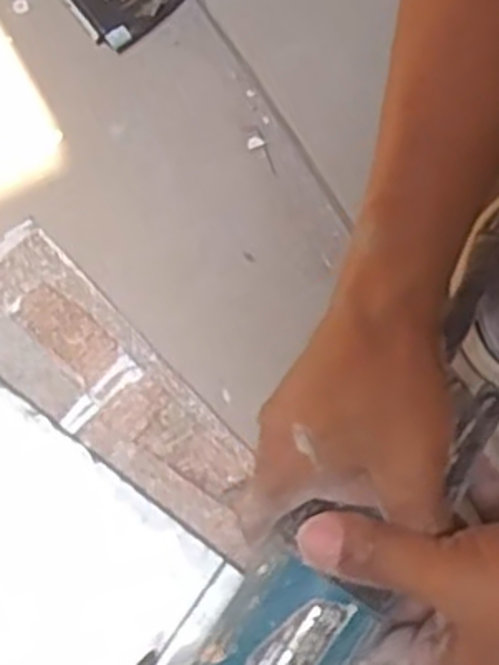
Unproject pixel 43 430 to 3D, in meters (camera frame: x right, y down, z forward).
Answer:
(-0.103, 0.047, 0.490)

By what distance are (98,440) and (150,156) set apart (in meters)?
0.168

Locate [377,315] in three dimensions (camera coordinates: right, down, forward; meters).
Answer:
(0.049, -0.008, 0.370)

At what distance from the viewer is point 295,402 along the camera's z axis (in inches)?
15.59

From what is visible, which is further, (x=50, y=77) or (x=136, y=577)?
(x=50, y=77)

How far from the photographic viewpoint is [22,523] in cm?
47.7

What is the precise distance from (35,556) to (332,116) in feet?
1.088

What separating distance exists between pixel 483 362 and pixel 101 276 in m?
0.210

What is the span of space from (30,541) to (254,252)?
193 mm

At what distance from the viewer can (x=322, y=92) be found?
0.615m

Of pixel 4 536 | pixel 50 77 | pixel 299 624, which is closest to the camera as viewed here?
pixel 299 624

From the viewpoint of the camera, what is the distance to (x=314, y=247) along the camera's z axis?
0.546 m

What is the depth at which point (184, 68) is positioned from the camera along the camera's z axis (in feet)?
1.848

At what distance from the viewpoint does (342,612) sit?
1.302 ft

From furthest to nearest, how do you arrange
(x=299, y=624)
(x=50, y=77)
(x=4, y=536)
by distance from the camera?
(x=50, y=77) → (x=4, y=536) → (x=299, y=624)

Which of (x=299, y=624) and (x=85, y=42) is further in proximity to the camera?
(x=85, y=42)

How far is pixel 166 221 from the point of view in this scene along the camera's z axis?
547 millimetres

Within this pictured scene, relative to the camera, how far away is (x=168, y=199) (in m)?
0.551

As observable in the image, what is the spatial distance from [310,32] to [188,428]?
26.7 centimetres

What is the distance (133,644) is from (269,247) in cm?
21.6

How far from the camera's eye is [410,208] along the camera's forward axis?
1.201 ft

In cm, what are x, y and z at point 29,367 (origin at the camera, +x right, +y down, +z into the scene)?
(-11.5, 1.6, 50.3)

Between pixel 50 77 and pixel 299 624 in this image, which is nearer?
pixel 299 624
